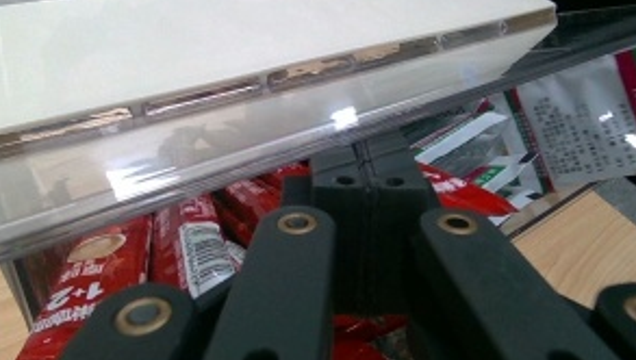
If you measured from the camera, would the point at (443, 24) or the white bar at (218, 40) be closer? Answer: the white bar at (218, 40)
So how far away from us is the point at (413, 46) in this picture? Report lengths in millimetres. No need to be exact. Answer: about 200 millimeters
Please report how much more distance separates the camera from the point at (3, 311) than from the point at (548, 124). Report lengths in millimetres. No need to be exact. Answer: about 110 millimeters
